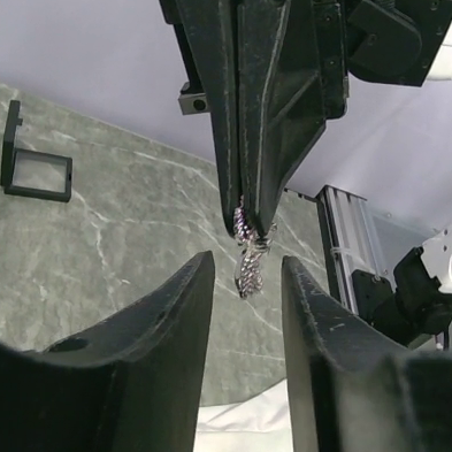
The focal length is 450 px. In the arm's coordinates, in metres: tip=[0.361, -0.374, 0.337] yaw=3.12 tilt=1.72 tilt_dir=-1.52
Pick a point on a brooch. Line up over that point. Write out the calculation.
Brooch: at (250, 266)
Where the gripper would land: (246, 264)
Error right in the image ≈ 0.002 m
Error up in the image ≈ 0.000 m
Image right, in the arm's axes = (cos(yaw), sin(yaw)) = (cos(3.12), sin(3.12)) = (-1.000, 0.022)
Image up, in the arm's axes = (-sin(yaw), cos(yaw)) = (-0.022, -1.000)
Move = error right · image right + error up · image up = 0.002 · (-1.000, 0.022) + 0.000 · (-0.022, -1.000) = (-0.002, 0.000) m
Target = tip + move = (0.361, -0.374) + (-0.002, 0.000) = (0.359, -0.374) m
Distance to move = √((-0.002)² + 0.000²) = 0.002 m
Lined up before the move (within 0.02 m)? 0.002 < 0.02, so yes
